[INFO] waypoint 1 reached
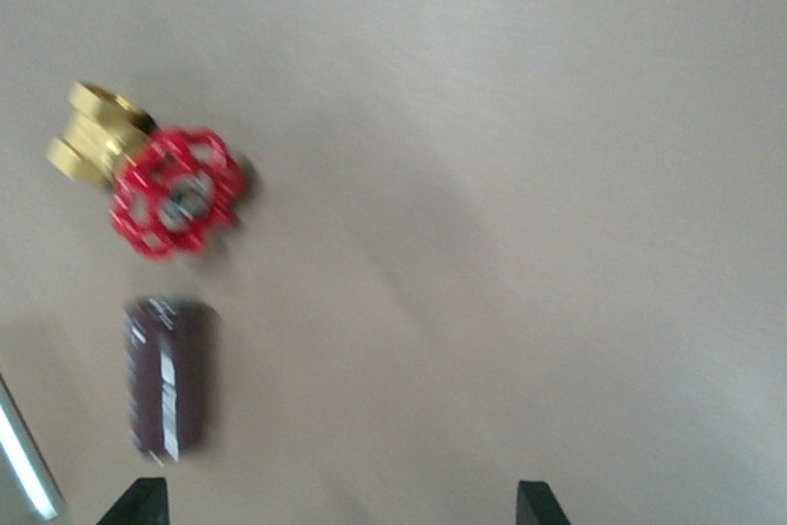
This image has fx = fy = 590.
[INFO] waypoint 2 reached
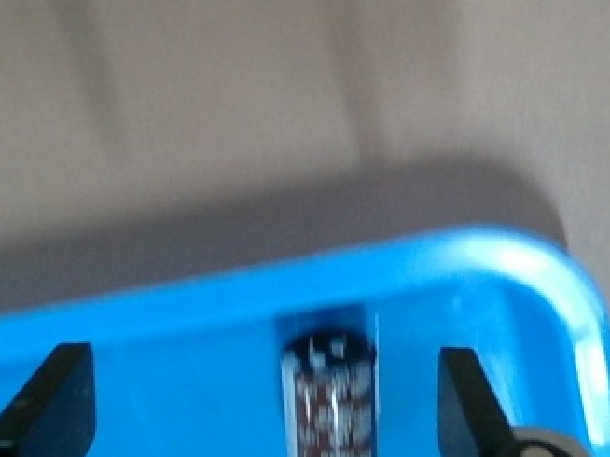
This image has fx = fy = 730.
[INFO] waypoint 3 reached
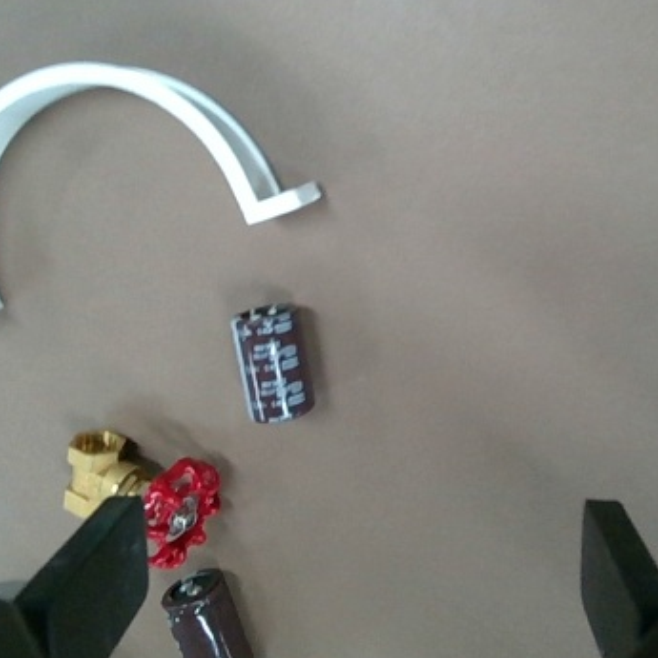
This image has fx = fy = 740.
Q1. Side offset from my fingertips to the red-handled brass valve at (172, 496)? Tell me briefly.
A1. It comes to 9.4 cm to the left.

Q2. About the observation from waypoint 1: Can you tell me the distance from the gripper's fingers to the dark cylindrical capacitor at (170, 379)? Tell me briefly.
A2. 10.5 cm, roughly.

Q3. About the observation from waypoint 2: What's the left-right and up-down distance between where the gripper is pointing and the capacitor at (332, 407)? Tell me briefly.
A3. Just 1.7 cm to the right and 2.7 cm down.

